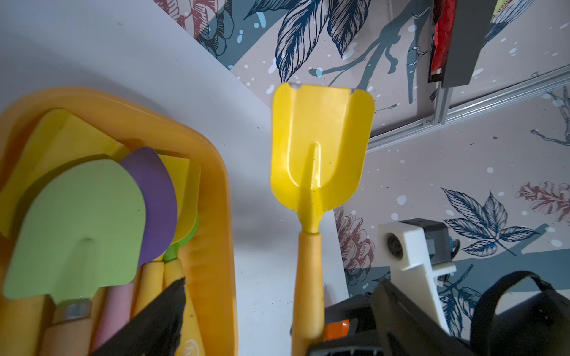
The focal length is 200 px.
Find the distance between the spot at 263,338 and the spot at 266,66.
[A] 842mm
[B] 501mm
B
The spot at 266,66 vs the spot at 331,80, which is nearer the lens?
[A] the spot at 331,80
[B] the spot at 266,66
B
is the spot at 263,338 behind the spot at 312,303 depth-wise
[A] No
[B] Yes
B
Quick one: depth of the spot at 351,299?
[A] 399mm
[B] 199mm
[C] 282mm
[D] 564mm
B
